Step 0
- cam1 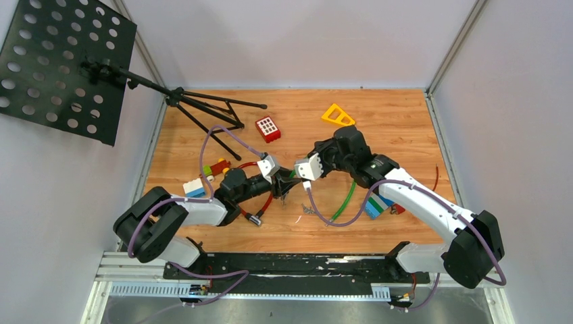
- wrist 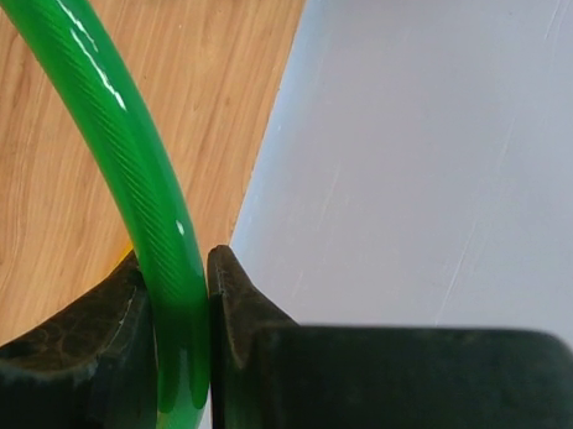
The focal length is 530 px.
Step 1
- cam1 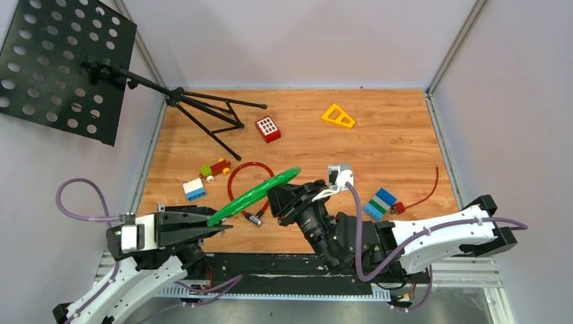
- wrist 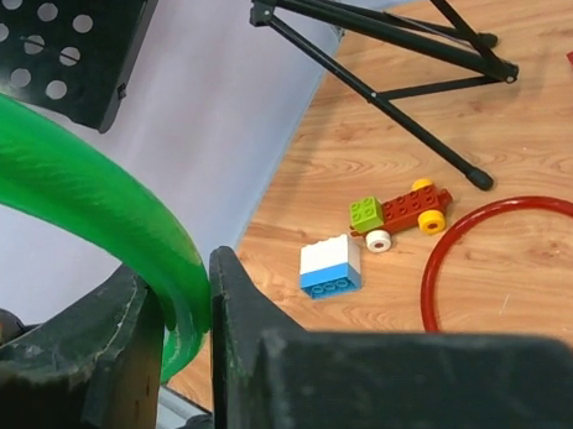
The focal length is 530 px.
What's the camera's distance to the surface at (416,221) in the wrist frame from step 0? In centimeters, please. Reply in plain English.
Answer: Around 57.1 cm.
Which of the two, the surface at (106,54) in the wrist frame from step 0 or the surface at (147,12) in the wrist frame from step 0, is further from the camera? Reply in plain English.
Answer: It would be the surface at (147,12) in the wrist frame from step 0.
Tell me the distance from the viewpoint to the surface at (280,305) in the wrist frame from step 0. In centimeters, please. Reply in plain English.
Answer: The camera is 62.4 cm from the surface at (280,305) in the wrist frame from step 0.
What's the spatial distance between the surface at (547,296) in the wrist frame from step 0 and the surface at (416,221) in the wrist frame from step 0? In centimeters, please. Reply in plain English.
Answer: I get 13.2 cm.
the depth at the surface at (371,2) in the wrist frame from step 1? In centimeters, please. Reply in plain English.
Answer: The depth is 95.9 cm.
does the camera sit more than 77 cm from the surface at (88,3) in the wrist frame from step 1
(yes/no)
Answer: no
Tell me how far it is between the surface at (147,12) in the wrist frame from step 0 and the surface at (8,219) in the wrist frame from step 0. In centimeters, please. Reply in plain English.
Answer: approx 17.6 cm
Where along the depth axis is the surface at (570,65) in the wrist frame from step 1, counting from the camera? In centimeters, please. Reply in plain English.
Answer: It's about 64.2 cm away.
